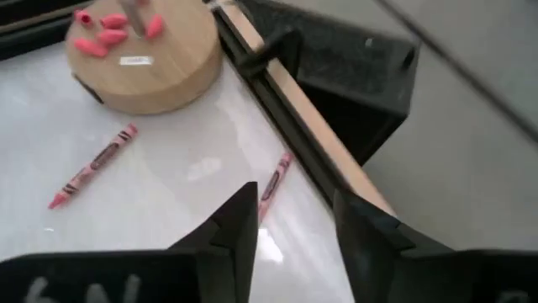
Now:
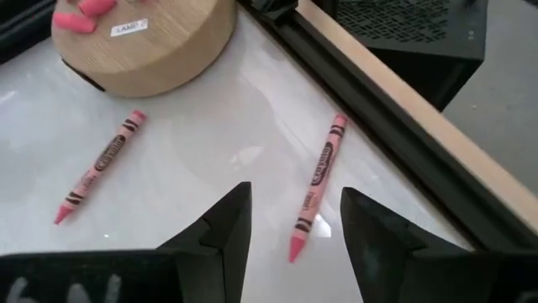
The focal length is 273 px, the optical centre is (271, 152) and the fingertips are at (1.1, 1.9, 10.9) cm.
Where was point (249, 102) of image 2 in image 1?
[222, 131]
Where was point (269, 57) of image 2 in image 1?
[242, 99]
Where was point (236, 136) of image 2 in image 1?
[208, 157]
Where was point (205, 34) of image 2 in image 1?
[196, 77]
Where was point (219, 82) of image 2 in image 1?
[201, 112]
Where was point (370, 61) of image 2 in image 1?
[313, 118]
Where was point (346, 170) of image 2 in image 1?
[288, 194]
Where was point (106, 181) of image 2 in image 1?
[97, 179]
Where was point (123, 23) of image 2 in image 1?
[132, 55]
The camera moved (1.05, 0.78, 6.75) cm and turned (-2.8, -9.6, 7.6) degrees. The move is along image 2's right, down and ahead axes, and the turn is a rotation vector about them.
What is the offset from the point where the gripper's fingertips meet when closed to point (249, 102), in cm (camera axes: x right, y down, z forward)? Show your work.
Match in image 1: (222, 131)
Lens distortion: small
With the camera's turn undone = (222, 131) rotated by (2.8, 9.6, -7.6) degrees = (265, 122)
Parallax in y = 122 - 102 = 20 px
Pixels from centre = 122 - 152 = -30 px
Depth = (focal length × move down - pixels from centre × move ahead) / parallax = (273 × 0.78 - (-30) × 6.75) / 20 = (212.94 - (-202.5)) / 20 = 415.44 / 20 = 20.8 cm
Right of the camera = (x - centre x) × depth / focal length = (249 - 271) × 20.8 / 273 = -1.7 cm
Down from the camera = (y - centre y) × depth / focal length = (102 - 152) × 20.8 / 273 = -3.8 cm
From the fingertips = (right, down, depth) - fingertips = (-1.7, -3.8, 20.8) - (1.1, 1.9, 10.9) = (-2.8, -5.7, 9.9) cm
Would closing now pinch that exact spot? no
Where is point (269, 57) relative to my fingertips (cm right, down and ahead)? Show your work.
Match in image 1: (242, 99)
Lens distortion: small
With the camera's turn undone = (242, 99) rotated by (2.8, 9.6, -7.6) degrees = (280, 87)
Parallax in y = 87 - 57 = 30 px
Pixels from centre = 87 - 152 = -65 px
Depth = (focal length × move down - pixels from centre × move ahead) / parallax = (273 × 0.78 - (-65) × 6.75) / 30 = (212.94 - (-438.75)) / 30 = 651.69 / 30 = 21.7 cm
Right of the camera = (x - centre x) × depth / focal length = (269 - 271) × 21.7 / 273 = -0.2 cm
Down from the camera = (y - centre y) × depth / focal length = (57 - 152) × 21.7 / 273 = -7.6 cm
From the fingertips = (right, down, depth) - fingertips = (-0.2, -7.6, 21.7) - (1.1, 1.9, 10.9) = (-1.3, -9.5, 10.8) cm
Would closing now pinch that exact spot? no
